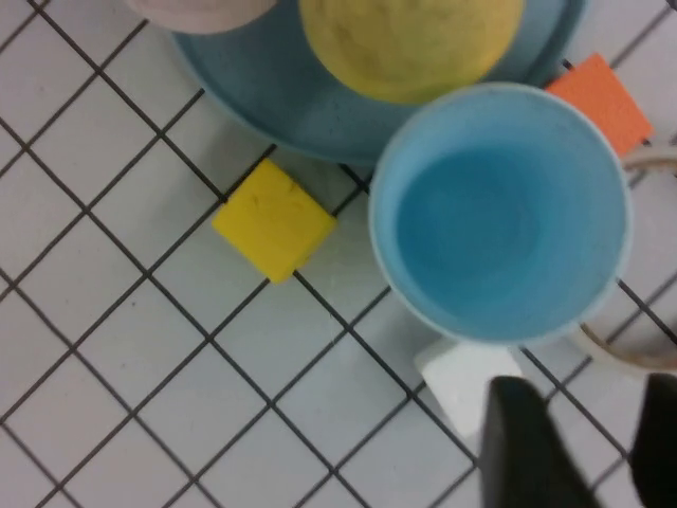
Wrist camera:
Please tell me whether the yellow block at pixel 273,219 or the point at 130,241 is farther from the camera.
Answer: The point at 130,241.
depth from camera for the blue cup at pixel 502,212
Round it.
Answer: About 11 inches.
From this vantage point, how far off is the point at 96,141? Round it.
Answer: About 12 inches.
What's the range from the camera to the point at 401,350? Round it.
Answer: About 12 inches.
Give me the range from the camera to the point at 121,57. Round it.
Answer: About 12 inches.
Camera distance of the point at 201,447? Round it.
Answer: About 12 inches.
